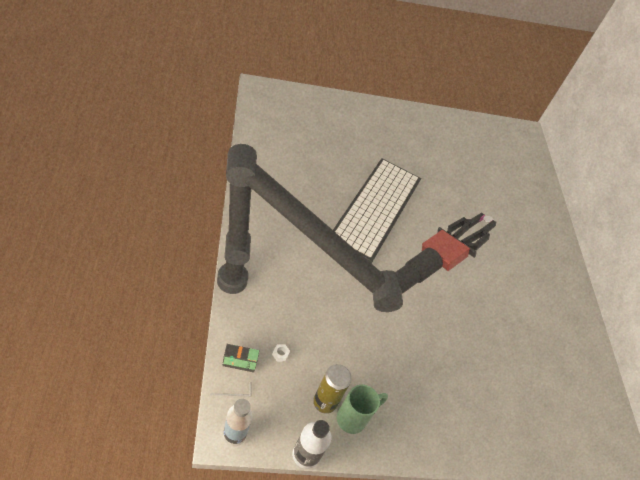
**What depth would a depth sensor at the camera report for the keyboard at pixel (376, 208)? Roughly is fine.**
About 1.7 m

**Which is further off, the bottle at pixel (312, 444) or the spot at (528, 31)?**
The spot at (528, 31)

**The mug at pixel (362, 404) — depth? Roughly is fine.**
About 1.3 m

**Along the optical axis, what's the offset from the spot at (329, 408) to the spot at (94, 464)? Roughly is fine.**
About 0.7 m

**What is the true 3D distance from the keyboard at pixel (376, 208) to the box at pixel (240, 358)? Roughly is fine.**
About 0.6 m

**Looking at this photo, what's the depth of the box at pixel (240, 358)? Roughly is fine.**
About 1.3 m

**Distance of the spot at (427, 18) from the lens? Roughly is fine.**
About 4.0 m

**What distance separates the spot at (392, 131) from the camera? Roughly is fine.**
About 1.9 m

